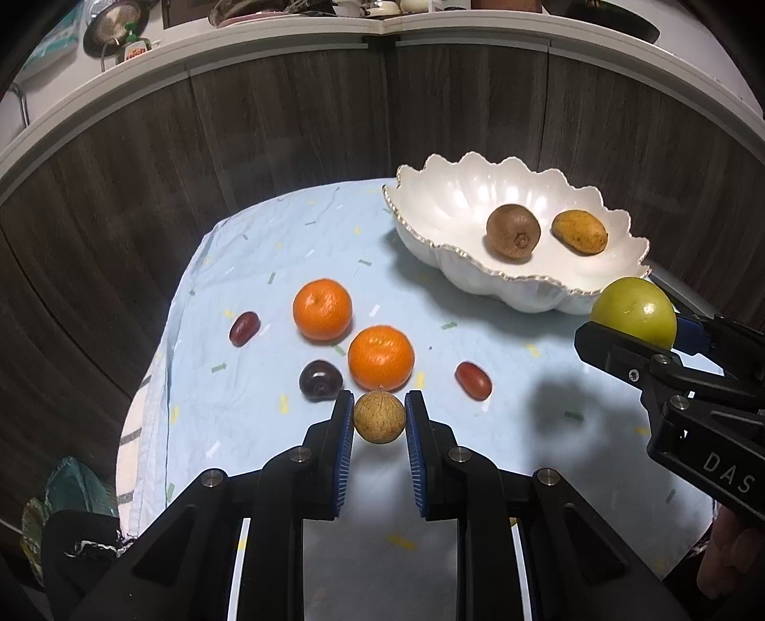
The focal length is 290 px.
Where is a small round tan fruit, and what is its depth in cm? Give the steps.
Location: (378, 412)
Edge pixels: (379, 390), (379, 444)
Size in the image = 444 - 390 = 54 px
Actual size: about 2.2 cm
Distance from the camera = focal length * actual size / size in the image = 290 * 2.2 / 54 = 11.8 cm
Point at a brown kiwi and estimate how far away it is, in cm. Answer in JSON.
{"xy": [514, 231], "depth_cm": 24.8}
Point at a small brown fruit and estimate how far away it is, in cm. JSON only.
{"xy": [574, 227], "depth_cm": 26.9}
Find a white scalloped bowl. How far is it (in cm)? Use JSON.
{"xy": [442, 206], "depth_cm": 34.1}
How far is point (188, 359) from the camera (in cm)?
22.3
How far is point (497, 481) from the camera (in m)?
0.07
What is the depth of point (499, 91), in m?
0.39
